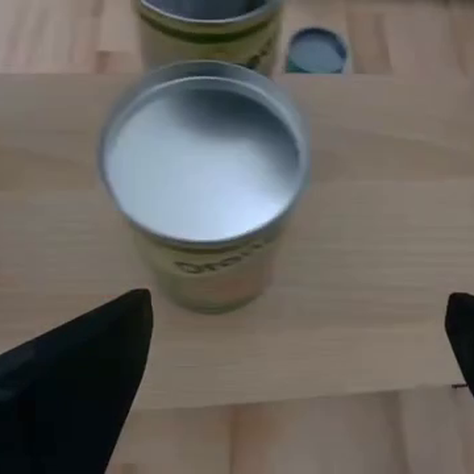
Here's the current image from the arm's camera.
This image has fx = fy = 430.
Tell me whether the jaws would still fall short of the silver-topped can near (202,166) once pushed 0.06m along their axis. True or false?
false

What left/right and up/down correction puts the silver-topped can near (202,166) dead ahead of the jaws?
left by 0.032m, up by 0.031m

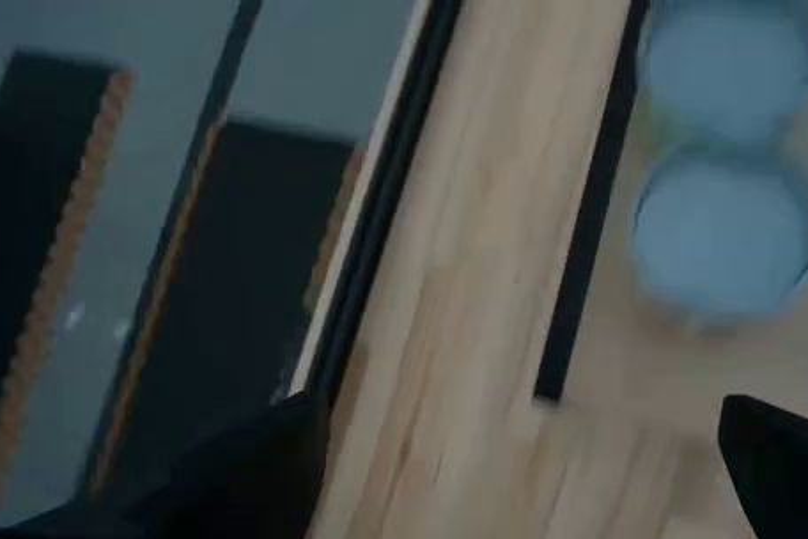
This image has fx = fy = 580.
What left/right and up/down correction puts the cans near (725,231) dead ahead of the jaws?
right by 0.072m, up by 0.018m

